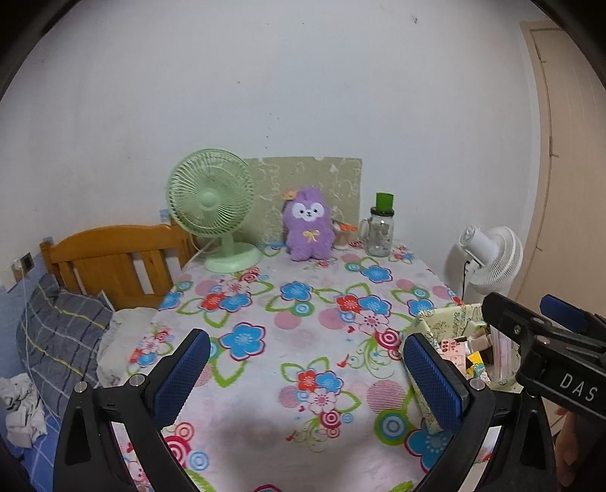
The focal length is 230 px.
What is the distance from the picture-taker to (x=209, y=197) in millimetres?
466

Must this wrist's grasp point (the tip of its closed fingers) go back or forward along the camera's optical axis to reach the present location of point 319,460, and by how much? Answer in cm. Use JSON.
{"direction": "forward", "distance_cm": 7.3}

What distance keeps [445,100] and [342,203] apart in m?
0.59

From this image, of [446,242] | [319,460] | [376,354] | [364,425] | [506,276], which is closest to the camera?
[319,460]

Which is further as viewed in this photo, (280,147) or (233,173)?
(280,147)

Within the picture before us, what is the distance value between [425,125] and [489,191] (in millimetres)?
449

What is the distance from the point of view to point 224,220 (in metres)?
0.51

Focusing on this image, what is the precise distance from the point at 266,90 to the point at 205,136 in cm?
23.5

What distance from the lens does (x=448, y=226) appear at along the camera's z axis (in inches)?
32.38

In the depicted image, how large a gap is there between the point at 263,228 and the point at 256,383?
0.54m

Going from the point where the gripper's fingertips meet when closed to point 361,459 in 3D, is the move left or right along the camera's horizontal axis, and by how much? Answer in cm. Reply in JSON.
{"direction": "right", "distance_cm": 6.7}

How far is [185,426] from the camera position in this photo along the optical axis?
0.753ft

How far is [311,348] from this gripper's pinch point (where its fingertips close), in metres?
0.27

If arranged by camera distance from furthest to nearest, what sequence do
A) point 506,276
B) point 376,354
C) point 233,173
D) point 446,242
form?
1. point 446,242
2. point 506,276
3. point 233,173
4. point 376,354

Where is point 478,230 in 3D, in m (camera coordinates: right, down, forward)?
(0.637, -0.126, 0.678)

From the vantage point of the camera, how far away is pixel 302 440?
229 millimetres

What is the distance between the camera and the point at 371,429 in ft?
0.78

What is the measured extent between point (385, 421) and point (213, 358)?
28.4 cm

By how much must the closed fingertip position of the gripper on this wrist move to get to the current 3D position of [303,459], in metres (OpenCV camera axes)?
(-0.002, 0.196, 0.075)

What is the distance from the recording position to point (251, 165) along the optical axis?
66.2 centimetres

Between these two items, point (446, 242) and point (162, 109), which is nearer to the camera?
point (162, 109)

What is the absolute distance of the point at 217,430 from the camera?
0.23 meters

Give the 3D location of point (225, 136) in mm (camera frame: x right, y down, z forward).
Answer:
(-244, -393, 605)

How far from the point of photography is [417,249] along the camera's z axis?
2.804 ft

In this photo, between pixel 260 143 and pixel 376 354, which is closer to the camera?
pixel 376 354

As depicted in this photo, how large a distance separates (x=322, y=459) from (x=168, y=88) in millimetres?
964

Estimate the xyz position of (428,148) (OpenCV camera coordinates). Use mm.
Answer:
(441, -413, 675)
